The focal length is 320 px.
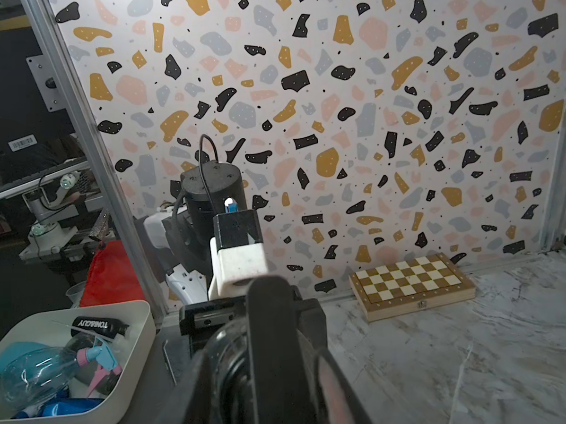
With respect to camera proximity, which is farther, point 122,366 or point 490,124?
point 490,124

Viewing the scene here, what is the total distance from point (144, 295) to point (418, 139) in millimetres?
738

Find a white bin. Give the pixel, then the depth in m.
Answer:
(128, 383), 0.631 m

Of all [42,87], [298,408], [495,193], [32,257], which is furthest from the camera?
[32,257]

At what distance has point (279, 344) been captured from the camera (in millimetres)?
93

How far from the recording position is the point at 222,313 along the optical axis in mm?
260

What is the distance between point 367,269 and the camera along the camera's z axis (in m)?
0.871

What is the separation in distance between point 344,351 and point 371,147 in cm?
41.3

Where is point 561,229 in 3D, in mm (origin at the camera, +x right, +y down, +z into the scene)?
(682, 35, 838)

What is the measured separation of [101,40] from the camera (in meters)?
0.559

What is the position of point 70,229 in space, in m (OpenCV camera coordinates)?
(-0.870, 0.063, 1.251)

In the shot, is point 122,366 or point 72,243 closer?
point 122,366

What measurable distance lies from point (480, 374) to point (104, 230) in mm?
888

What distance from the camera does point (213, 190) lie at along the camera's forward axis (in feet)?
0.950

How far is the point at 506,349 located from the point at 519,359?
0.074 feet

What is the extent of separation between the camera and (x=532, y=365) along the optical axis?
60.9 cm

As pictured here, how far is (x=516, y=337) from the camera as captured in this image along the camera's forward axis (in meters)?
0.657

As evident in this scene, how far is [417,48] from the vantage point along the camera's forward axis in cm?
64.7
